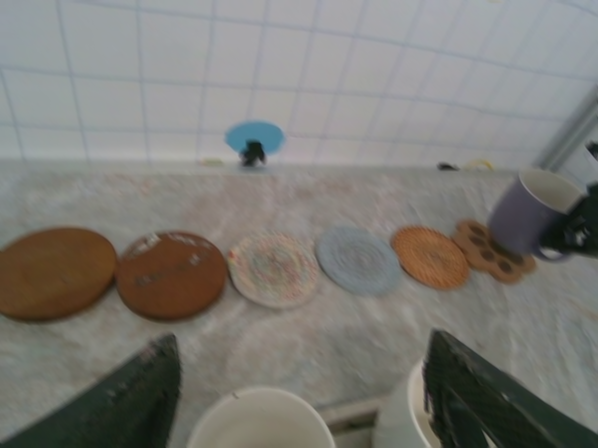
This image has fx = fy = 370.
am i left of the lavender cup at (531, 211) Yes.
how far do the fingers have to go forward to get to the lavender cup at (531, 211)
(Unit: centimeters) Looks like 32.7 cm.
